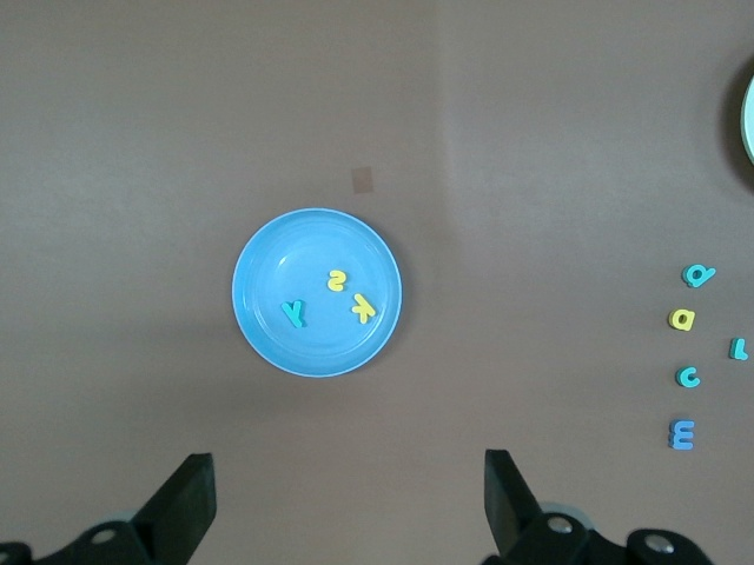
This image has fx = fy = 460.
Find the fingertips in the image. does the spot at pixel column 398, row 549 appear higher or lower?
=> Lower.
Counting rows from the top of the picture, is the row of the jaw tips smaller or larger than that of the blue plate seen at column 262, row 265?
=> Larger.
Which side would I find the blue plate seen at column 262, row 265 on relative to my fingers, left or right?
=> Left.
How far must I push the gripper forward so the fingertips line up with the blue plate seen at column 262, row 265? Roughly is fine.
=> About 15 inches.
